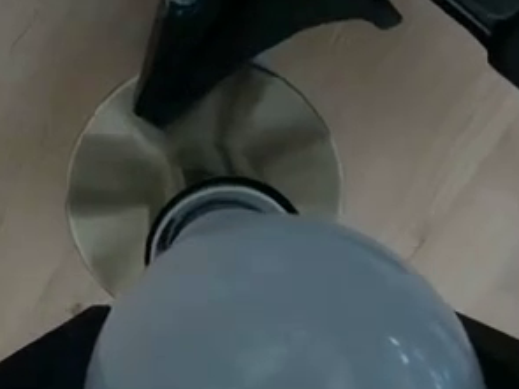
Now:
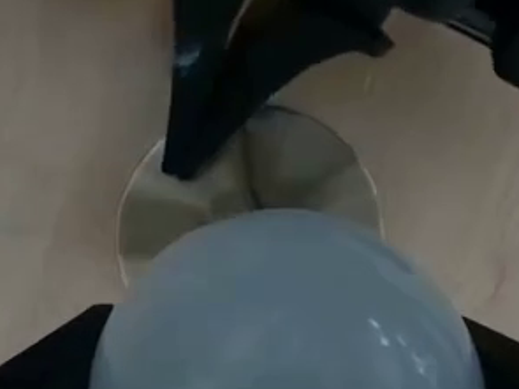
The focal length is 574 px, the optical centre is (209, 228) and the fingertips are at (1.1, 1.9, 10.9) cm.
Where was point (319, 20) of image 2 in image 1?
out of view
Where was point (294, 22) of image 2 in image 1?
out of view
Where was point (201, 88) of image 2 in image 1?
[193, 31]
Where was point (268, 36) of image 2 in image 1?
out of view
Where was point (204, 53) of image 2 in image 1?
out of view
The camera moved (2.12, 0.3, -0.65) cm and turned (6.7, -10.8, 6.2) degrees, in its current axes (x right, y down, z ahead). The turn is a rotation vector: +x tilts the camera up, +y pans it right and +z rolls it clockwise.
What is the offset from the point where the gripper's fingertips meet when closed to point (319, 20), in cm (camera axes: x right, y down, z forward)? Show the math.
Match in image 1: out of view, so can't triangulate
Depth by eye ≈ 14.8 cm
Right of the camera = (x − centre x) × depth / focal length = (319 − 209) × 14.8 / 574 = 2.8 cm
Down from the camera = (y − centre y) × depth / focal length = (20 − 228) × 14.8 / 574 = -5.4 cm
Offset = (right, down, depth) − fingertips = (2.8, -5.4, 14.8) − (1.1, 1.9, 10.9) = (1.7, -7.3, 3.9) cm
Between the fingers? no
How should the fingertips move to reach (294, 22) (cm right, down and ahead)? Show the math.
Match in image 1: out of view, so can't triangulate
Depth by eye ≈ 15.0 cm
Right of the camera = (x − centre x) × depth / focal length = (294 − 209) × 15.0 / 574 = 2.2 cm
Down from the camera = (y − centre y) × depth / focal length = (22 − 228) × 15.0 / 574 = -5.4 cm
Offset = (right, down, depth) − fingertips = (2.2, -5.4, 15.0) − (1.1, 1.9, 10.9) = (1.1, -7.3, 4.1) cm
Between the fingers? no
